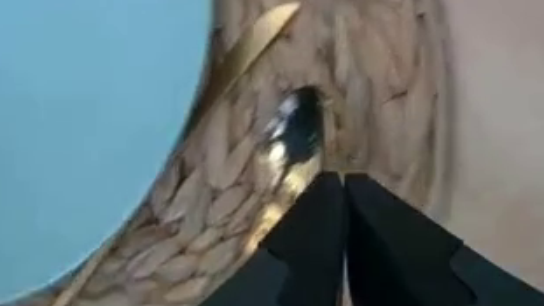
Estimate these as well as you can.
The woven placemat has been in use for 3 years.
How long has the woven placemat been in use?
3 years

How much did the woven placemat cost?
The photo doesn't show what the placemat cost, so I can't tell.

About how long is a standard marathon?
A standard marathon is about 42.2 kilometres long.

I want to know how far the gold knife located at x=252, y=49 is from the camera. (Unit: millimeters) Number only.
255

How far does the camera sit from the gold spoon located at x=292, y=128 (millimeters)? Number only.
215

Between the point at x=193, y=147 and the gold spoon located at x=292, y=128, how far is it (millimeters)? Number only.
74

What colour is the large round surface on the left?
Light blue

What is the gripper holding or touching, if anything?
It's over a spoon, possibly touching it

